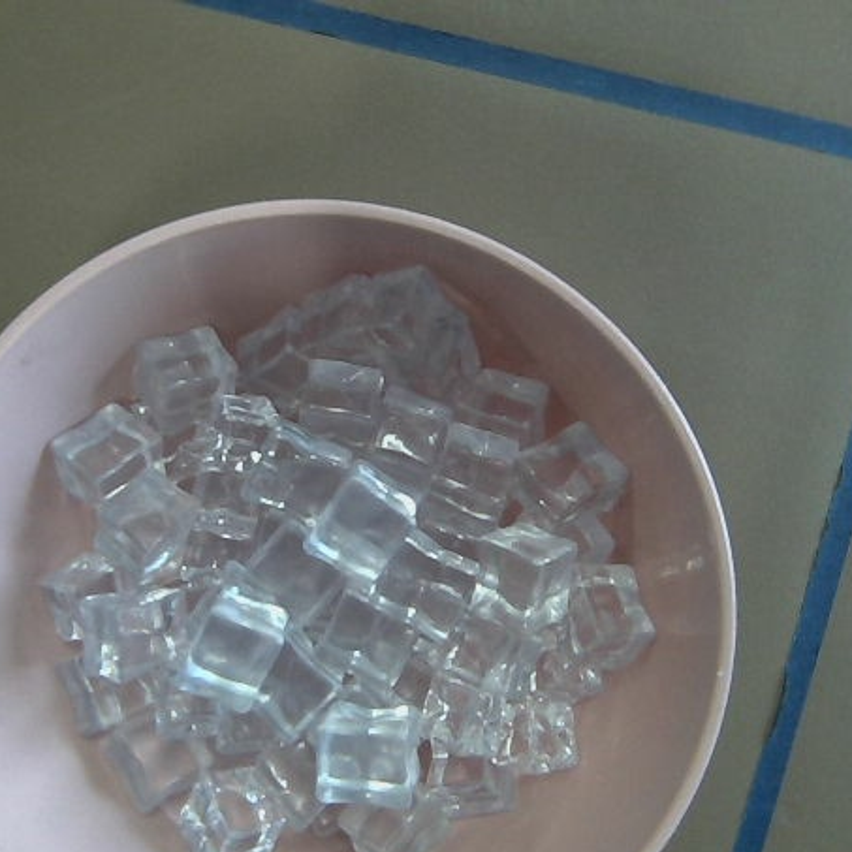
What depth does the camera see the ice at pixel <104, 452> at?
257mm.
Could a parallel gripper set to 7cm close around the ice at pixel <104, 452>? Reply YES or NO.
YES
